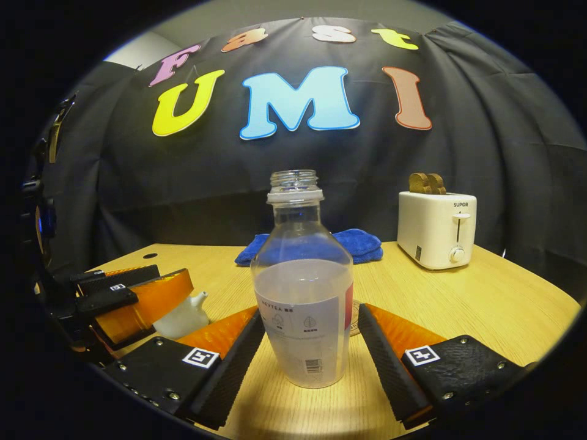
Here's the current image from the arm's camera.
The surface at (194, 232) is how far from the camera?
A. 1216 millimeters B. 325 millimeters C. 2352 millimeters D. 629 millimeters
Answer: D
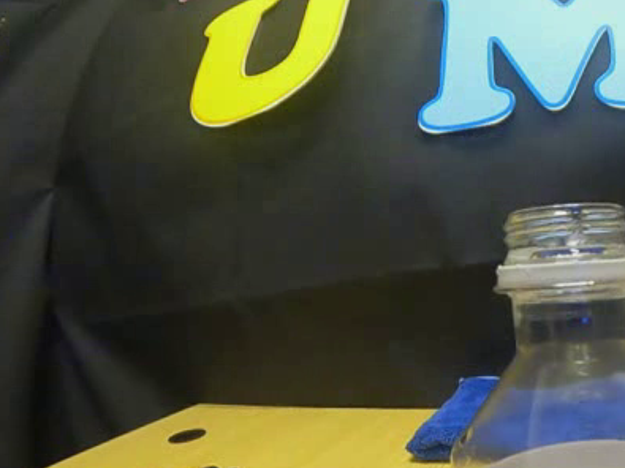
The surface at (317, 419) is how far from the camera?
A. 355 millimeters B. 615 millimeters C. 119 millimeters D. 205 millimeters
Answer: B
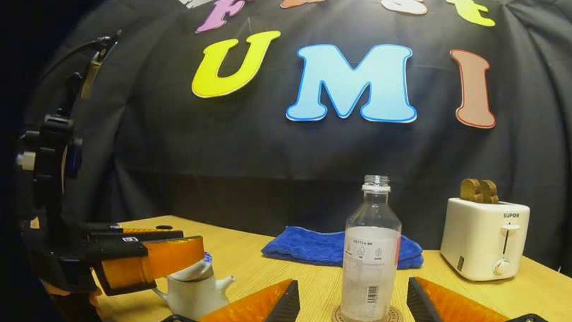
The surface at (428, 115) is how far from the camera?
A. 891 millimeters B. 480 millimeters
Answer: B
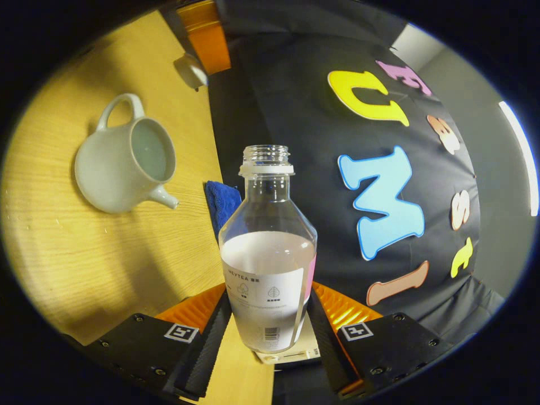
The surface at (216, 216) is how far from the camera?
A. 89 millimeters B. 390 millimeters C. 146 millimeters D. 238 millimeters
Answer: B
